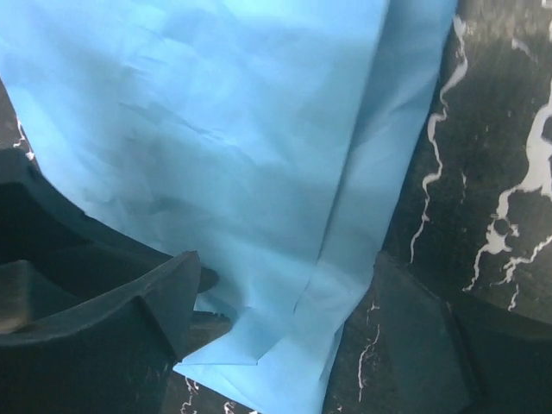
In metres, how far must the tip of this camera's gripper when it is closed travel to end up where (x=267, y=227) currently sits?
0.040

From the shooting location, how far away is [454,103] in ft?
0.460

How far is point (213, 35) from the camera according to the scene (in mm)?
171

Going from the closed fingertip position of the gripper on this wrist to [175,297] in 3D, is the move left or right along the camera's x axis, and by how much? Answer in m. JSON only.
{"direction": "left", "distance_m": 0.030}

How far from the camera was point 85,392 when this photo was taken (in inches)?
2.69

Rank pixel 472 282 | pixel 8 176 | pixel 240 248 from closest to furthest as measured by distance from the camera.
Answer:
1. pixel 8 176
2. pixel 472 282
3. pixel 240 248

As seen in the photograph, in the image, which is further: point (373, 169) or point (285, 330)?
point (285, 330)

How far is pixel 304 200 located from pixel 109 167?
0.406 feet

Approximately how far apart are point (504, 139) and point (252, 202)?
112 millimetres

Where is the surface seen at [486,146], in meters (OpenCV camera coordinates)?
(0.080, -0.023, 0.139)

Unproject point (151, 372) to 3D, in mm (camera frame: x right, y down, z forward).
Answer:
(-33, 44, 99)

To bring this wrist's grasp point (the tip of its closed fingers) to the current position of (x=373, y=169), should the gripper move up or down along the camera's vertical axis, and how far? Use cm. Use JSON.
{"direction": "up", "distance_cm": 3.5}

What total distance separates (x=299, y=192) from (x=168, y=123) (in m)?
0.078

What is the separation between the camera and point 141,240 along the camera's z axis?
0.233 m

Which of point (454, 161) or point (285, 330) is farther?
point (285, 330)

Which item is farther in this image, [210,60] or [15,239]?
[210,60]

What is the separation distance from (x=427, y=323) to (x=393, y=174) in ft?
0.262

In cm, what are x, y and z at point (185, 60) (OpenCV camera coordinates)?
(-4.3, -7.0, 18.1)

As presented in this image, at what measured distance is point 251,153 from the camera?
0.178 metres

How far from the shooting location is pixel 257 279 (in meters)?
0.202

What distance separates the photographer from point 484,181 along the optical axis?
0.468 feet

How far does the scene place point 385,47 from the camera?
0.462ft

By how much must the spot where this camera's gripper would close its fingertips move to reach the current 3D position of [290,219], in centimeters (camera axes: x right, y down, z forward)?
(0.9, -1.3, 3.2)

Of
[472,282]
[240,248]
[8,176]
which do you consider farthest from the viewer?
[240,248]

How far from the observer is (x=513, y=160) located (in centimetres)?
13.6

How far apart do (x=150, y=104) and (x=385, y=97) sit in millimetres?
119

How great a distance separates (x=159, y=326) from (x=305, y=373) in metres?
0.135
